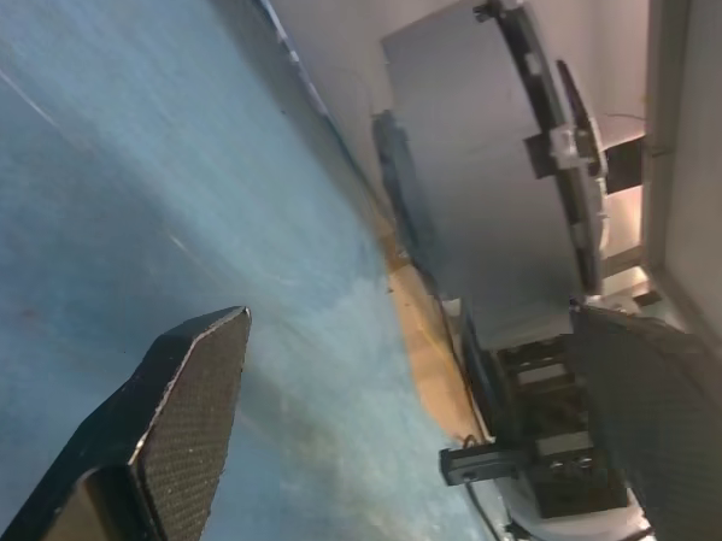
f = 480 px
Find the distance between the surface at 411,430 and the camera. No need to be exact. Say it as you would aloud.
thirty-six centimetres
The surface at 101,205 or the surface at 523,122, farther from camera?
the surface at 101,205
Say the depth of the surface at 459,472. No need to be exact. Say it as you would aloud.
twenty centimetres
nearer the camera? the surface at 226,96 or the surface at 492,254
the surface at 492,254
Work out how far the surface at 515,456 is from the camera's viewpoint. No need to be exact. Say it as you would aloud.
eighteen centimetres
